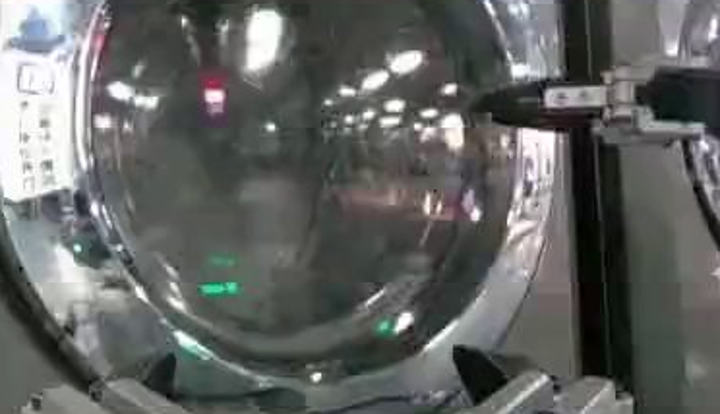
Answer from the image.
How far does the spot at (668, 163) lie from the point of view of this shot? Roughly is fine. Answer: Approx. 61 cm
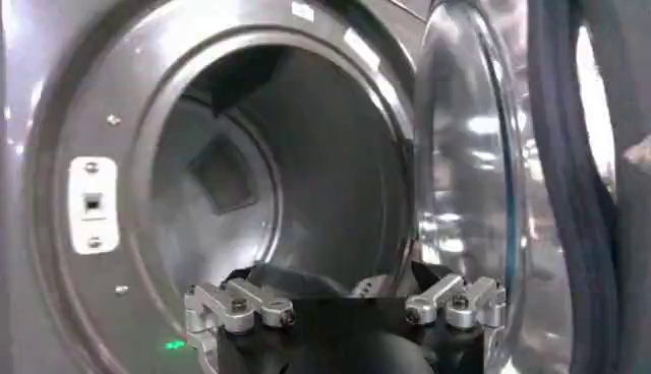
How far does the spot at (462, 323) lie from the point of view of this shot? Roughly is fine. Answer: Approx. 13 cm
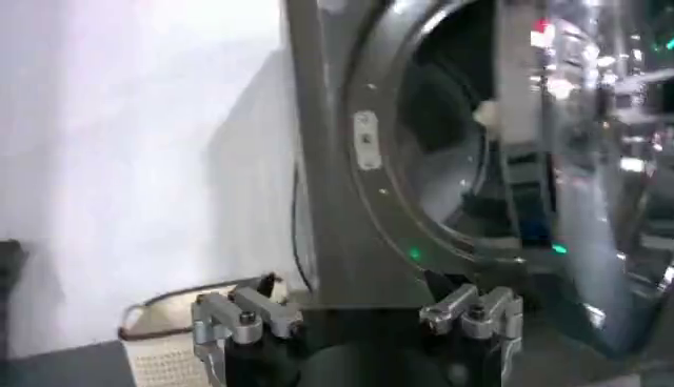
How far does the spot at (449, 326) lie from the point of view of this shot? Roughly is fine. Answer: Approx. 14 cm
